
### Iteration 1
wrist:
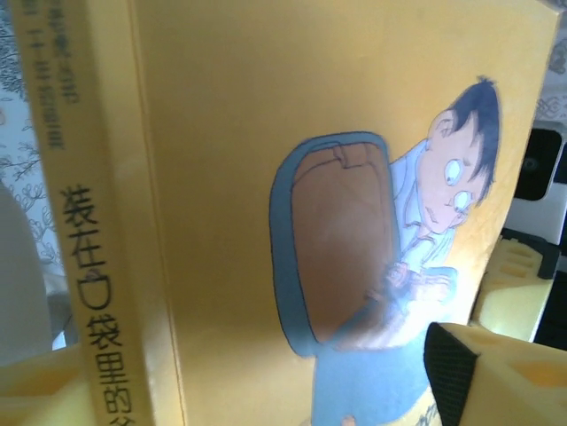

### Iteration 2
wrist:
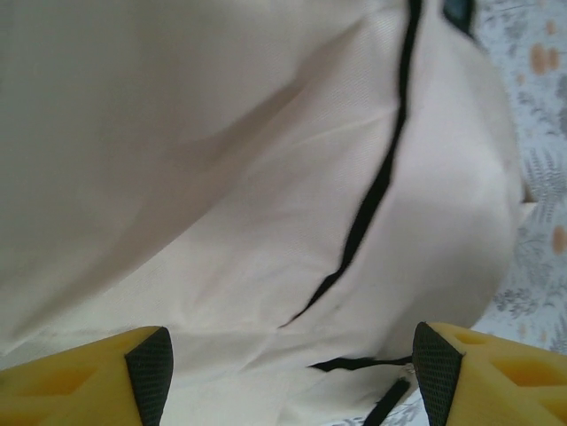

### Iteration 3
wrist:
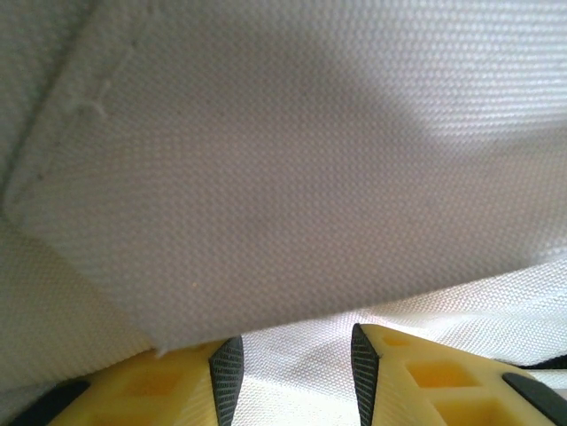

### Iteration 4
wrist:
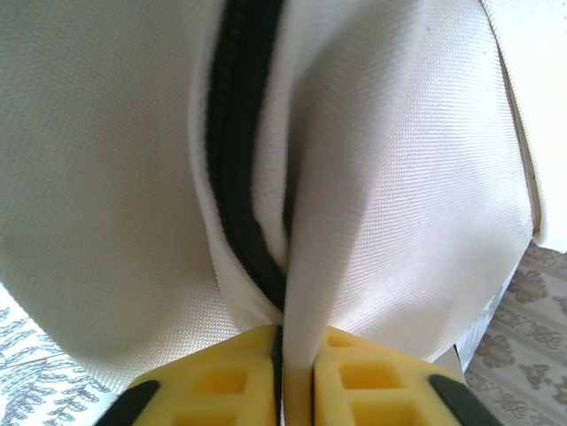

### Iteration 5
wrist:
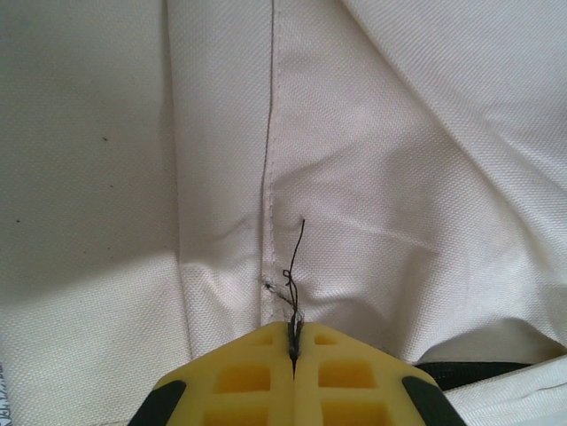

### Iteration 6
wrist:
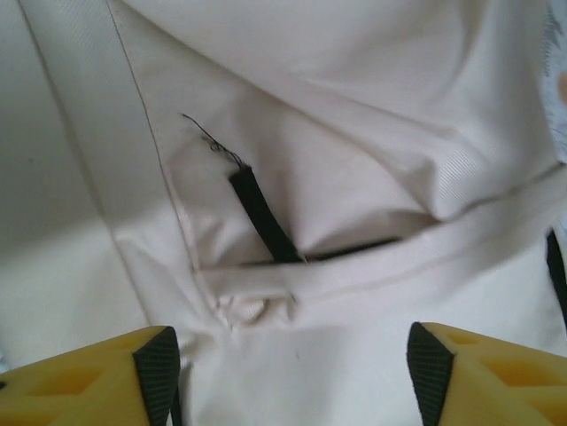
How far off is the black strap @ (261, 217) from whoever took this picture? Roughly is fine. Looks like 15 centimeters.
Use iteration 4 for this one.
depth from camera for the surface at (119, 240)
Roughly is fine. 10 centimeters.
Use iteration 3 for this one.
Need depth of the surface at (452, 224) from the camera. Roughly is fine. 7 centimeters or so.
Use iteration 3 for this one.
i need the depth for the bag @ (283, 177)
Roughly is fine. I'd say 7 centimeters.
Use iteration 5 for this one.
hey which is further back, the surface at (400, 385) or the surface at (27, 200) That's the surface at (27, 200).
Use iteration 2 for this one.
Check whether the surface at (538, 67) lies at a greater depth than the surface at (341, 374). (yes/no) yes
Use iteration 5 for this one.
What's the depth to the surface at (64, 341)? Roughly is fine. Estimated at 10 centimeters.
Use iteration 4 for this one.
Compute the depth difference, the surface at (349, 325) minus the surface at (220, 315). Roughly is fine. 2 centimeters more distance.
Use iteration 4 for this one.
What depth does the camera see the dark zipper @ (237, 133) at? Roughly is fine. Looks like 8 centimeters.
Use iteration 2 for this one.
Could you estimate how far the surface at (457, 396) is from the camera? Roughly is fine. The camera is 7 centimeters from the surface at (457, 396).
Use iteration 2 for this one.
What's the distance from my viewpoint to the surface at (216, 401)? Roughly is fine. Estimated at 19 centimeters.
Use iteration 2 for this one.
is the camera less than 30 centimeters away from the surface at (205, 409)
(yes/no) yes
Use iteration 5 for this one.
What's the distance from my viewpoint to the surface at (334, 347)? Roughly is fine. 8 centimeters, roughly.
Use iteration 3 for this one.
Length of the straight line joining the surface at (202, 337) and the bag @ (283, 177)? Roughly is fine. Somewhere around 3 centimeters.
